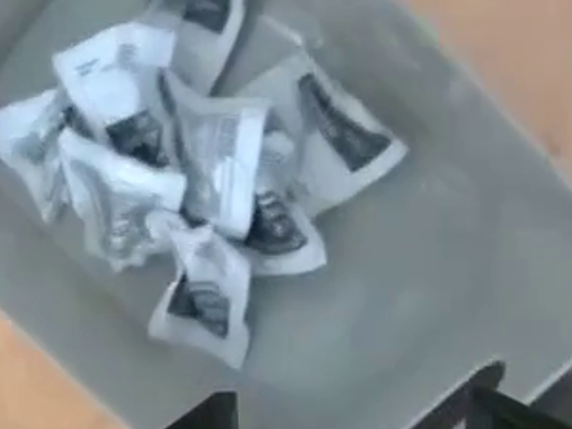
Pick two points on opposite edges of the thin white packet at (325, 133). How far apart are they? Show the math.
True span ≈ 5.1 cm
Endpoints: (280, 64), (363, 190)
Span in pixels = sqrt((363 - 280)^2 + (190 - 64)^2) = 151 px
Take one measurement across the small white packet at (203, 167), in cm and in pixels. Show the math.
True span ≈ 4.1 cm
Endpoints: (195, 224), (213, 97)
Span in pixels = sqrt((213 - 195)^2 + (224 - 97)^2) = 128 px
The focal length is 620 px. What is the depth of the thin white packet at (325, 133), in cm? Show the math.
Depth = focal length * true span / span in pixels = 620 * 5.1 / 151 = 20.9 cm
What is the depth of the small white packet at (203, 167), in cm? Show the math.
Depth = focal length * true span / span in pixels = 620 * 4.1 / 128 = 19.9 cm
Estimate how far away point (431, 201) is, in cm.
21.5
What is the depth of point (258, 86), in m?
0.210
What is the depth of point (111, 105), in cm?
19.9
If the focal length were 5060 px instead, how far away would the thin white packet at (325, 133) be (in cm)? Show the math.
Depth = focal length * true span / span in pixels = 5060 * 5.1 / 151 = 170.9 cm
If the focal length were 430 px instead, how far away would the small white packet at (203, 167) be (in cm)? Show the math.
Depth = focal length * true span / span in pixels = 430 * 4.1 / 128 = 13.8 cm
